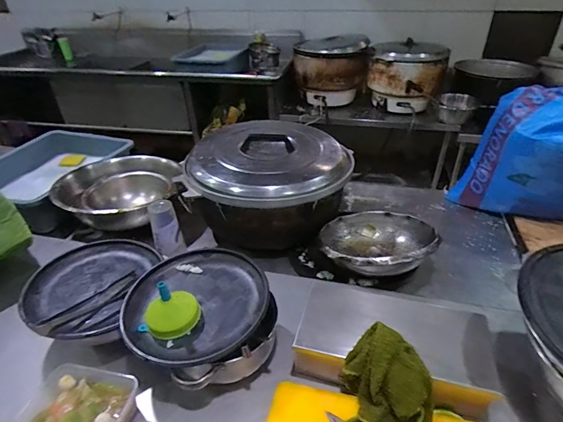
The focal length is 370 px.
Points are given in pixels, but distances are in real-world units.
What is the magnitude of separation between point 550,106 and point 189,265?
3.279ft

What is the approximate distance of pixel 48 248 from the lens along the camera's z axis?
1.005 m

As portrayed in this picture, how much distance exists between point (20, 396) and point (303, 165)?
774mm

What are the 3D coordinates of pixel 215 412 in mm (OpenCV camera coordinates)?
(-107, 325, 584)

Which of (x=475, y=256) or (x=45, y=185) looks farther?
(x=45, y=185)

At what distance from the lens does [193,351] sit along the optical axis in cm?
57.2

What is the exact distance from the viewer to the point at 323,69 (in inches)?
102.01

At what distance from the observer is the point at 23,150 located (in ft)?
4.308

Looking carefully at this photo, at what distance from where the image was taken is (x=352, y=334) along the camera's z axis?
638 millimetres

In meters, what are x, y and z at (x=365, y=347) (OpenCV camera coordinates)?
(0.127, 0.207, 0.547)

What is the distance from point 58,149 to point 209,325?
1.196 meters

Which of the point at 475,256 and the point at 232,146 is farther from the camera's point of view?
the point at 232,146

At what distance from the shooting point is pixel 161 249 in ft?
3.123

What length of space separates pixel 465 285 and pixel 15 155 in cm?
150.0

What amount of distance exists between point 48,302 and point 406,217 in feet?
2.798

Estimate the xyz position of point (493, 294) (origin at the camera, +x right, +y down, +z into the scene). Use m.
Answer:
(0.499, 0.197, 0.843)

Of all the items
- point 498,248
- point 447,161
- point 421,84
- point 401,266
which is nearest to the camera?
point 401,266

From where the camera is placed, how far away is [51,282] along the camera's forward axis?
2.350 feet

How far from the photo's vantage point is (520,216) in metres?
1.145

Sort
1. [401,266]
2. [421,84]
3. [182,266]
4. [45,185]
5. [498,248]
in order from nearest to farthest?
[182,266], [401,266], [498,248], [45,185], [421,84]

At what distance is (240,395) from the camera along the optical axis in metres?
0.609

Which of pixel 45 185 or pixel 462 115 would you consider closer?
pixel 45 185

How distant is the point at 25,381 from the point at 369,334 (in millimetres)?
633
